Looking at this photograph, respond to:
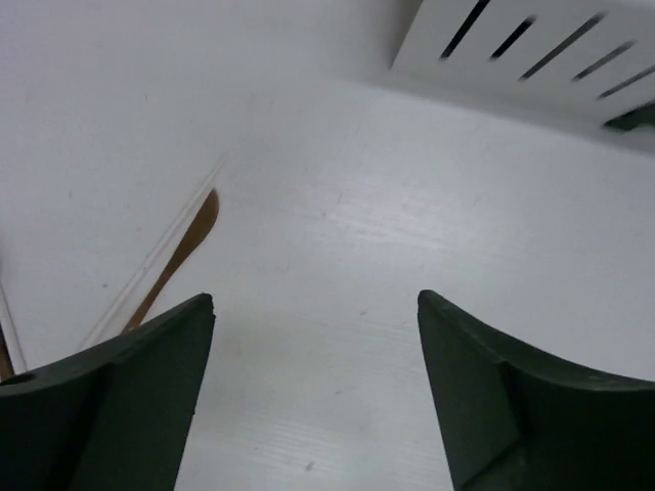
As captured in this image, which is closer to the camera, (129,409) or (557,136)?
(129,409)

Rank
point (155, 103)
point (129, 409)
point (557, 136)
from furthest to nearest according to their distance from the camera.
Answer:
point (557, 136), point (155, 103), point (129, 409)

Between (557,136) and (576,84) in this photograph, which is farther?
(557,136)

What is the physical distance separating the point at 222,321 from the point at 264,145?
0.139 meters

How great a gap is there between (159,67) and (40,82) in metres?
0.088

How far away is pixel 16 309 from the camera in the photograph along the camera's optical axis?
293 millimetres

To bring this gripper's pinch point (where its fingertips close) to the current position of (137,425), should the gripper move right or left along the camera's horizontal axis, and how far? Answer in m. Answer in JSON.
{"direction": "left", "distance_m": 0.038}

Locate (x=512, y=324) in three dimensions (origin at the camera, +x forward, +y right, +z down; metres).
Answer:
(0.325, 0.148, 0.062)

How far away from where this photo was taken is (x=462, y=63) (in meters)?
0.294

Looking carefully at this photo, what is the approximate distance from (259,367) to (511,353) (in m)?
0.248

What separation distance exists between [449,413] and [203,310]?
0.272 ft

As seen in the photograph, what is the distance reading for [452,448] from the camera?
108 mm

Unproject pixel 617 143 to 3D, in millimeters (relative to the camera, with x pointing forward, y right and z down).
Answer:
(341, 246, -89)

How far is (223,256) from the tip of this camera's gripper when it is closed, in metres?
0.176

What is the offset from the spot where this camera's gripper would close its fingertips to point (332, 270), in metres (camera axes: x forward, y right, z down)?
(0.166, 0.007, -0.002)

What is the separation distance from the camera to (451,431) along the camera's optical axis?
109 mm

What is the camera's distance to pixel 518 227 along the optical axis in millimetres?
330

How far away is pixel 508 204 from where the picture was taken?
1.082 feet

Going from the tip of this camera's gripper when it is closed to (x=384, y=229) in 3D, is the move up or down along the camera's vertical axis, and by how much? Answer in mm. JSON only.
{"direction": "up", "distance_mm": 34}

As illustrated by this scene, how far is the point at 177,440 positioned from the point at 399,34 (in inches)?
13.00

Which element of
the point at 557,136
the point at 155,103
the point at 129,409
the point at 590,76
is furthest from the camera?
the point at 557,136

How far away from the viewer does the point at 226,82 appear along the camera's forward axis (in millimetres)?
315

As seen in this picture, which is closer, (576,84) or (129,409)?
(129,409)

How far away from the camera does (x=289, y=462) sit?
1.004 feet

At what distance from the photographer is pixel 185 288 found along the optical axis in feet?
0.997

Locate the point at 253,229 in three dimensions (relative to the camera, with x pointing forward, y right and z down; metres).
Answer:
(0.311, -0.058, -0.014)

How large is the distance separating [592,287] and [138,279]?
36.3 cm
